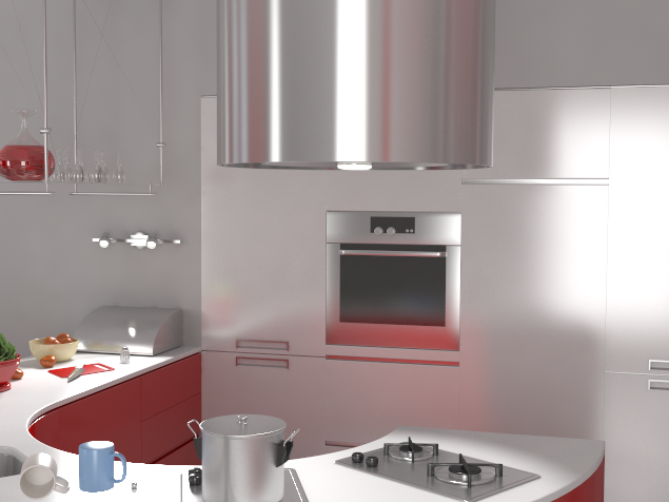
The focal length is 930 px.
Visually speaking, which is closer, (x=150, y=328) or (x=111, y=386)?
(x=111, y=386)

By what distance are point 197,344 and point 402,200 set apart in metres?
1.18

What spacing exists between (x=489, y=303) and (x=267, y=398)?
1.11 m

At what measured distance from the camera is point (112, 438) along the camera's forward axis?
355 centimetres

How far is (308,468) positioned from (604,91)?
218 centimetres

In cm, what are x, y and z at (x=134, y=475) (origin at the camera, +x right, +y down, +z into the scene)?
(-50, 56, 235)

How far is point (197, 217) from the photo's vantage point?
4.31 metres

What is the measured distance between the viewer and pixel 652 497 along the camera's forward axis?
383 cm

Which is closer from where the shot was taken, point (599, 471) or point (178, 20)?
point (599, 471)

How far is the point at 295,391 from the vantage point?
4226 mm

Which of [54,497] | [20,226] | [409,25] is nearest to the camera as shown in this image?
[409,25]

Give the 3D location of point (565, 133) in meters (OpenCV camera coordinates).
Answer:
(0.95, -0.48, 3.84)

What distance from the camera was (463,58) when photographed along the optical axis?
196 cm

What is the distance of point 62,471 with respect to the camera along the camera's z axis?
237 centimetres

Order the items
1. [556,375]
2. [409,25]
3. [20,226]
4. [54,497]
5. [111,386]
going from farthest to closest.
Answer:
1. [20,226]
2. [556,375]
3. [111,386]
4. [54,497]
5. [409,25]

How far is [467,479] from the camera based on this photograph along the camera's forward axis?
7.50 ft

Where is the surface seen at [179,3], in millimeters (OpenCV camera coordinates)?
(-708, -1130, 4274)

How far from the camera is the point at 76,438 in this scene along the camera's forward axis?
10.8 ft

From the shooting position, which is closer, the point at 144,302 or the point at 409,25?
the point at 409,25

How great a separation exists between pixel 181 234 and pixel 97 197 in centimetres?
47

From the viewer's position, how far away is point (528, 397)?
3.95 meters

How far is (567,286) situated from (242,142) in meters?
2.24

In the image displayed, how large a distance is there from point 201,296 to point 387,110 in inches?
102
